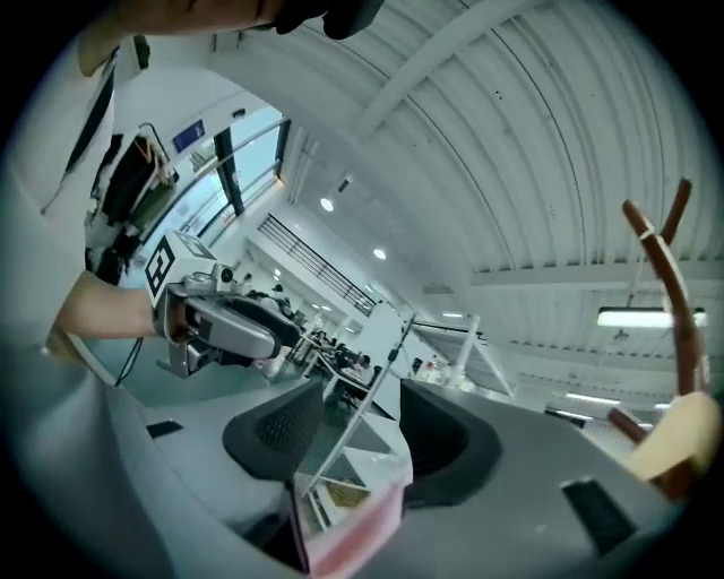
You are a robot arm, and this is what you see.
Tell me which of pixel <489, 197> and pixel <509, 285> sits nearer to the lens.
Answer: Pixel <489, 197>
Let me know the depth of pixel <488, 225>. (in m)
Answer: 1.39 m
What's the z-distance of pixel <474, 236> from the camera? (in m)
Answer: 1.58 m
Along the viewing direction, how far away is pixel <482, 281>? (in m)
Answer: 1.84 m
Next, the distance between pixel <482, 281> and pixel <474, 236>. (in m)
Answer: 0.60 m
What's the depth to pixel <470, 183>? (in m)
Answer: 1.19 m
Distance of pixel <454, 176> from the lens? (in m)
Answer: 1.22 m
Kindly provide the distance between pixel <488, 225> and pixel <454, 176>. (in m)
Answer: 0.58 m
